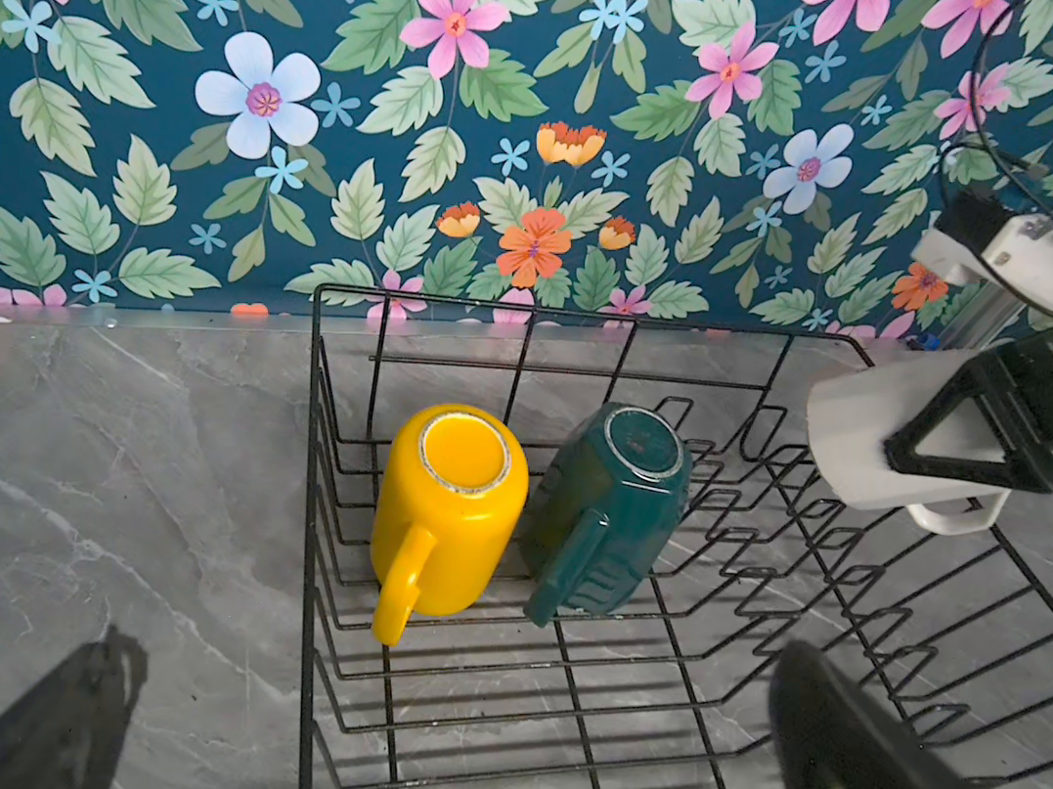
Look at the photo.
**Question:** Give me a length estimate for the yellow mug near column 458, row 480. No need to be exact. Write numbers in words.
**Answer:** Twelve centimetres

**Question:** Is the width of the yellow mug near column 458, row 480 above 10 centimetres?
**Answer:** No

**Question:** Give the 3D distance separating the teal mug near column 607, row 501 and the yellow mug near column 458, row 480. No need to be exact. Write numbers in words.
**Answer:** Nine centimetres

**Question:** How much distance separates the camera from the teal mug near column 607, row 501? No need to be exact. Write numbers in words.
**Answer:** Thirty-six centimetres

